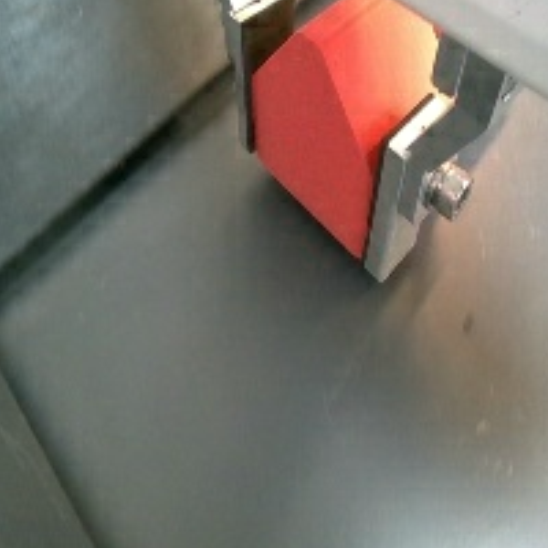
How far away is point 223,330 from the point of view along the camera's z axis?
0.140 m

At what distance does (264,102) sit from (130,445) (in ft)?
0.304

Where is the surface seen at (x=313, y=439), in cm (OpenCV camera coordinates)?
(1.1, 3.5, 12.1)

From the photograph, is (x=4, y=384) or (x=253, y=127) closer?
(x=4, y=384)

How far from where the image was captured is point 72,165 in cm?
16.3

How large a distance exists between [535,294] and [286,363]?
0.081m

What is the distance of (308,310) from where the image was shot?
14.0 cm

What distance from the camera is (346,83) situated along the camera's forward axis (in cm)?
11.9

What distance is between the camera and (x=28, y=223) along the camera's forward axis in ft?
0.516

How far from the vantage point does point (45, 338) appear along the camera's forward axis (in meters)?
0.147

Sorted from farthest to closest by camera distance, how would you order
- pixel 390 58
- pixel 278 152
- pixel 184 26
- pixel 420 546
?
pixel 184 26 > pixel 278 152 > pixel 390 58 > pixel 420 546

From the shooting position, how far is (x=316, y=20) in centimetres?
12.4

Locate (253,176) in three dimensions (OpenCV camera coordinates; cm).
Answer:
(-0.8, -2.9, 17.0)

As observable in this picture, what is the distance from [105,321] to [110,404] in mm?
24

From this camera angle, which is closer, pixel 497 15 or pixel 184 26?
pixel 497 15

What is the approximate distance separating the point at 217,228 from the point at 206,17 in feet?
0.249

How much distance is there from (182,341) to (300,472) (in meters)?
0.050

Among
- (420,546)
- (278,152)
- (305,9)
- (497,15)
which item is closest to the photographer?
(497,15)

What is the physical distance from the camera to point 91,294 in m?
0.153

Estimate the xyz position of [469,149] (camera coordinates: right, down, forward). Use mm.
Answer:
(77, -37, 164)

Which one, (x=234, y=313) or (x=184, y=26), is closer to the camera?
(x=234, y=313)

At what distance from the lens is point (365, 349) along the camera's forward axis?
13.1 cm

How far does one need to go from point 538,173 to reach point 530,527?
0.319 ft
